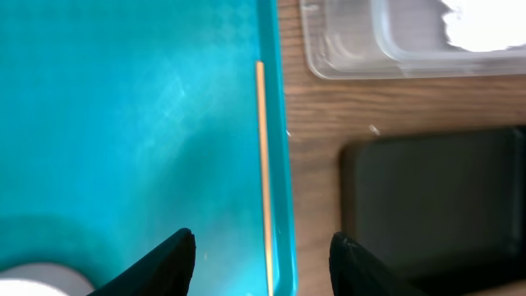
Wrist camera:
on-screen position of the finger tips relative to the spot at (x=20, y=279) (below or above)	Above.
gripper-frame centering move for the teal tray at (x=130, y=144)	0.12 m left, 0.03 m down.
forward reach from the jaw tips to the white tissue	0.23 m.
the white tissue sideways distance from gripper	0.23 m right.
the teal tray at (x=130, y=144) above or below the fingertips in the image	Above.
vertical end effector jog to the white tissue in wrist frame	0.07 m up.
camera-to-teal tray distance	0.24 m.
